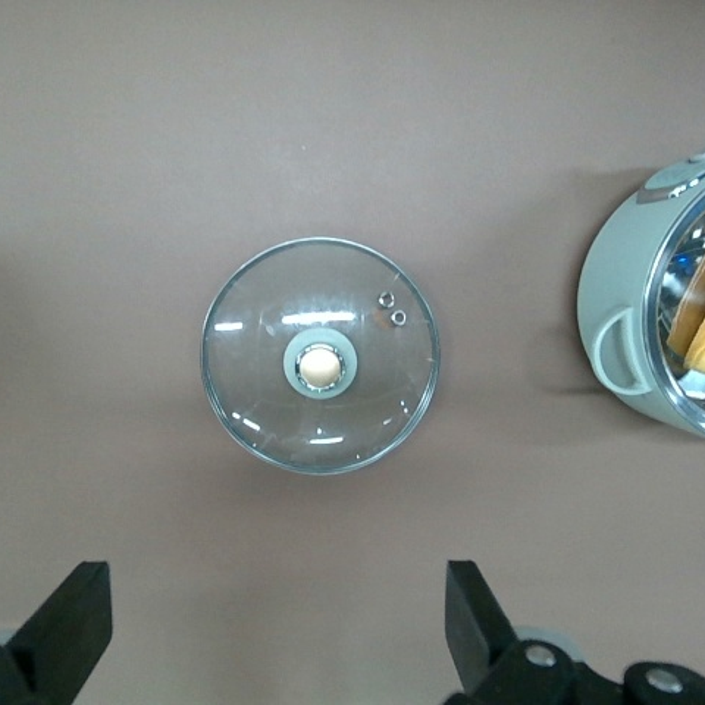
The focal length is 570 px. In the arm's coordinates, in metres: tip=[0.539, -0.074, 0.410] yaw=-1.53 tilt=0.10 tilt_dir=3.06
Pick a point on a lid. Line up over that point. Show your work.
Lid: at (319, 353)
Where the gripper would land: (309, 351)
Offset right in the picture ≈ 0.009 m
Offset up in the picture ≈ -0.001 m
Picture right, in the arm's axes = (cos(yaw), sin(yaw)) = (cos(-1.53), sin(-1.53)) = (0.041, -0.999)
Picture up, in the arm's axes = (-sin(yaw), cos(yaw)) = (0.999, 0.041)
Move = offset right × picture right + offset up × picture up = 0.009 × (0.041, -0.999) + (-0.001) × (0.999, 0.041) = (-0.001, -0.009) m
Target = tip + move = (0.539, -0.074) + (-0.001, -0.009) = (0.538, -0.083) m
Distance to move = √((-0.001)² + (-0.009)²) = 0.009 m
Already lined up (within 0.02 m)? 0.009 < 0.02, so yes
